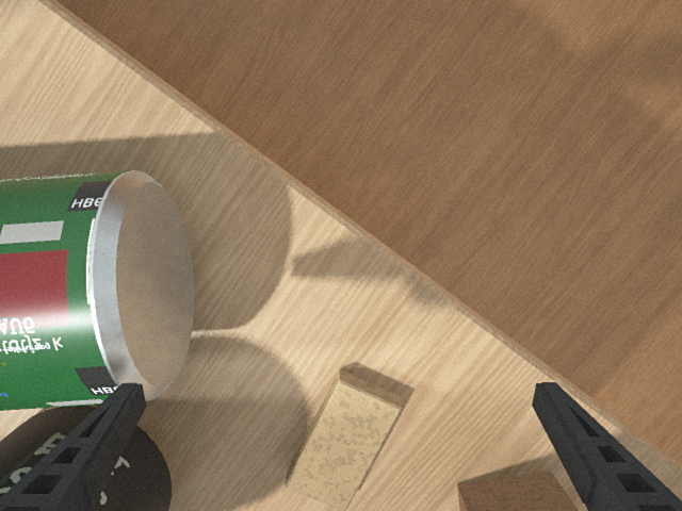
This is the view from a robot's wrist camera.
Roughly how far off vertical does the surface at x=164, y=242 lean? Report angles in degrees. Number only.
0
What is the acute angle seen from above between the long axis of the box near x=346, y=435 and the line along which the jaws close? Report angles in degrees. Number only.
64
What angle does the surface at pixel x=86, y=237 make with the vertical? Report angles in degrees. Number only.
55
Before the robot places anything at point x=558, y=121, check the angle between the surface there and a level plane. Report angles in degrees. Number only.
0
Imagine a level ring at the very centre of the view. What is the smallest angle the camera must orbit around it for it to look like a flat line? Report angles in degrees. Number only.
80
